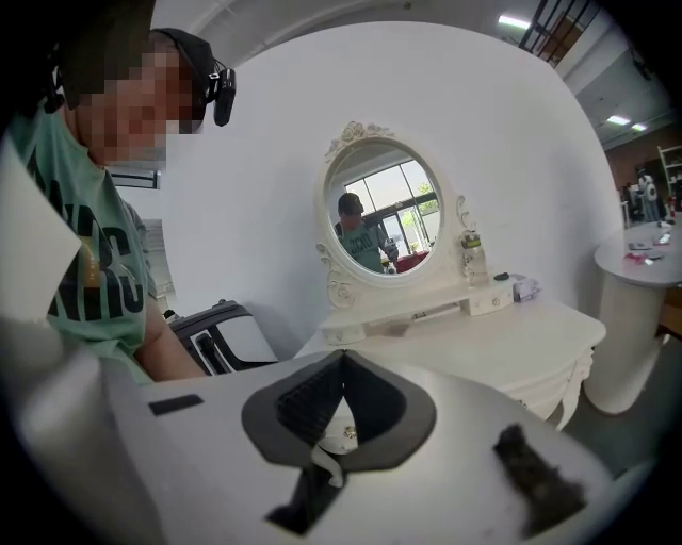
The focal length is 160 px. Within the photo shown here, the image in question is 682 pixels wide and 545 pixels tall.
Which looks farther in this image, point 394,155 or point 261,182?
point 261,182

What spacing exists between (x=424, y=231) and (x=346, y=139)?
19.55 inches

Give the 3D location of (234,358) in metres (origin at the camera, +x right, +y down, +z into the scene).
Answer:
(-0.427, 0.337, 0.514)

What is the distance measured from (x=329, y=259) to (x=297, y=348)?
54.9cm

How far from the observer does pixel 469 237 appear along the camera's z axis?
1.480 ft

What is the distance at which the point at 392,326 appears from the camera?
2.020 feet

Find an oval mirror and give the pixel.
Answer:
(383, 218)

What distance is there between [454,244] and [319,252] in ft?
1.804

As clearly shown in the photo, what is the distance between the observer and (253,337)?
25.95 inches

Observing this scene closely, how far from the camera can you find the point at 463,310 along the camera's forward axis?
50.4 centimetres

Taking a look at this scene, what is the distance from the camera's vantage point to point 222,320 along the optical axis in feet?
1.769

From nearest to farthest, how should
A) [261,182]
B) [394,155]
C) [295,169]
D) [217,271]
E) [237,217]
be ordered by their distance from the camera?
[394,155] → [295,169] → [261,182] → [237,217] → [217,271]

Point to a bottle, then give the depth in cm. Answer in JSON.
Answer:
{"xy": [471, 256], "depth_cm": 45.8}

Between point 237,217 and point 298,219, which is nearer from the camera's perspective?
point 298,219

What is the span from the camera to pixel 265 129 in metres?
0.680

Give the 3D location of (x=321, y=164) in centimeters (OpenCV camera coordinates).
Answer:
(-10.3, -47.2, 62.9)

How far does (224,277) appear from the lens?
94.2 cm

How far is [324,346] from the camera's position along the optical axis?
0.635 m

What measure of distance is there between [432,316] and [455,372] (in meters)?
0.282
